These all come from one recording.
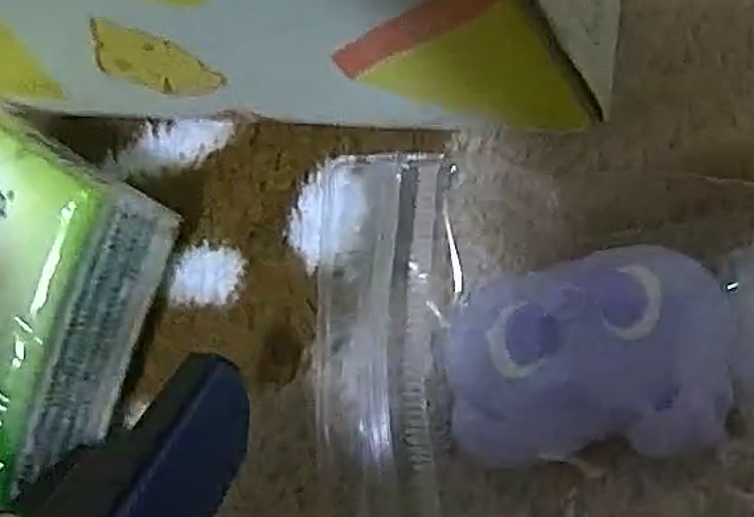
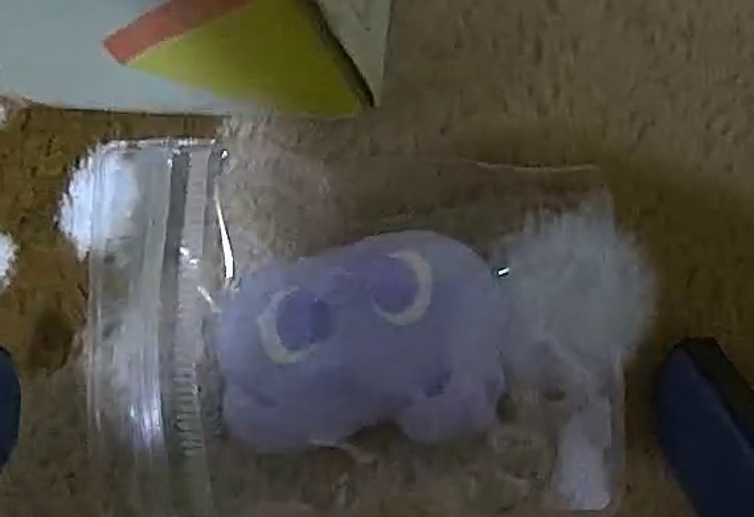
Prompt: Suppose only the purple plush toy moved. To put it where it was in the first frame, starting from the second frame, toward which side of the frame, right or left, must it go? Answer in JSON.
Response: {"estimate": "right"}

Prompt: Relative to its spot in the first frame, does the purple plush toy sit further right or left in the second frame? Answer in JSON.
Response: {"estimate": "left"}

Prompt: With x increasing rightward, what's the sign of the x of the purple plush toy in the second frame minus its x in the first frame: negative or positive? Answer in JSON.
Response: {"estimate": "negative"}

